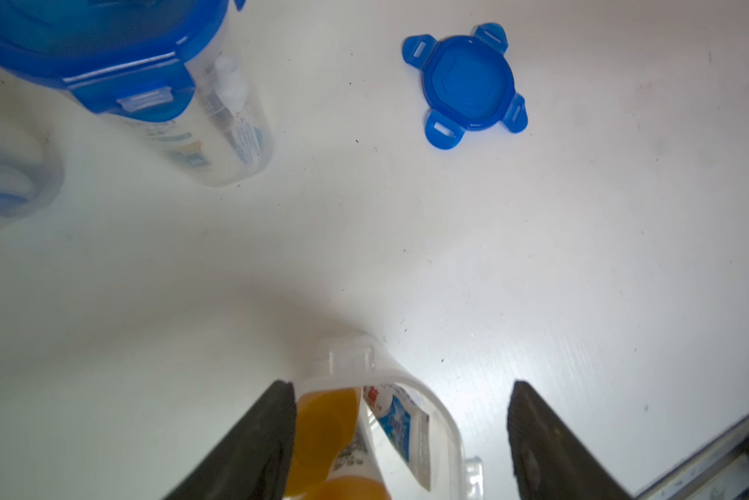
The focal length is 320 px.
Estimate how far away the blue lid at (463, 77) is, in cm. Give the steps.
Physical span ≈ 8.6 cm
Opposite edges: (453, 36), (476, 130)
Span in pixels = √((476 − 453)² + (130 − 36)²) = 97 px
Distance = focal length × physical span ÷ span in pixels = 320 × 8.6 ÷ 97 = 28.4 cm
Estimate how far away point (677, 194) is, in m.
0.316
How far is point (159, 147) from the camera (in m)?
0.171
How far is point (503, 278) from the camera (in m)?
0.266
